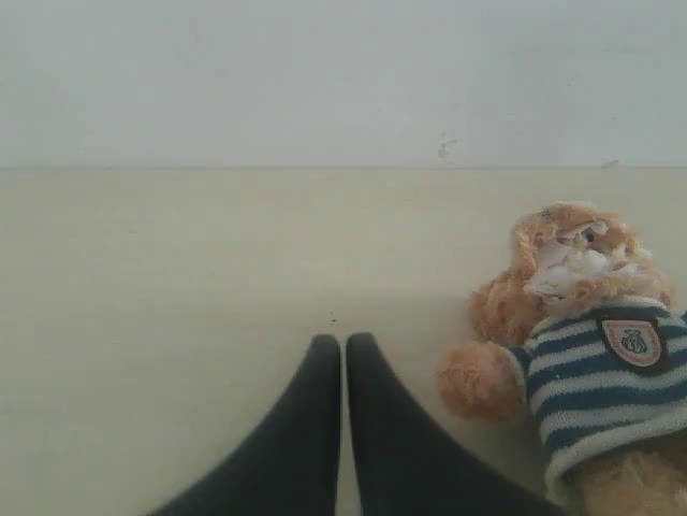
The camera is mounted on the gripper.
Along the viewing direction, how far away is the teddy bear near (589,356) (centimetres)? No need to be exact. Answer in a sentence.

Relative to the camera, the teddy bear near (589,356) sits at a depth of 30 centimetres.

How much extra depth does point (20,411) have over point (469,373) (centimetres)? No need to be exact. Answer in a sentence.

The difference in camera distance, point (20,411) minus point (469,373), is 5 centimetres.

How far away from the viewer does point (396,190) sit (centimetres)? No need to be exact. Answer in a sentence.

Point (396,190) sits 63 centimetres from the camera.

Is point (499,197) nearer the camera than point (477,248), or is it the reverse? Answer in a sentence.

Between point (499,197) and point (477,248), the one closer to the camera is point (477,248).

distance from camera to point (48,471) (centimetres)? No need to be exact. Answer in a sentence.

The distance between the lens and point (48,471) is 31 centimetres.

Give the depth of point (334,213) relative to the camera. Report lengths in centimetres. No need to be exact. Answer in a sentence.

From the lens, point (334,213) is about 58 centimetres away.

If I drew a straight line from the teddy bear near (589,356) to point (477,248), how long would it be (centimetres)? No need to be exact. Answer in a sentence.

The 3D distance between the teddy bear near (589,356) and point (477,248) comes to 23 centimetres.

